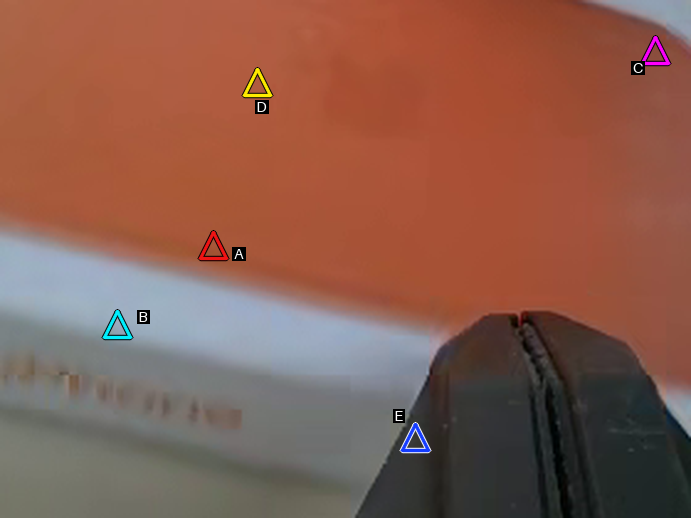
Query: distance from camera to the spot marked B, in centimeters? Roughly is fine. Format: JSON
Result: {"estimate_cm": 11}
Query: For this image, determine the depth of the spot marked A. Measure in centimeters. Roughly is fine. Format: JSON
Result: {"estimate_cm": 13}
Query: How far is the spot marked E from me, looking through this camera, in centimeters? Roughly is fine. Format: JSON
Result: {"estimate_cm": 7}
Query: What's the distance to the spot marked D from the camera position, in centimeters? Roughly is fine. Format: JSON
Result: {"estimate_cm": 15}
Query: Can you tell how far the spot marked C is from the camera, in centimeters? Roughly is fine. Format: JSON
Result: {"estimate_cm": 19}
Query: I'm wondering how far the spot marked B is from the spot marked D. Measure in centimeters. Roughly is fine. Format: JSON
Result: {"estimate_cm": 5}
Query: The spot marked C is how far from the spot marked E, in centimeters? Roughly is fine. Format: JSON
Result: {"estimate_cm": 14}
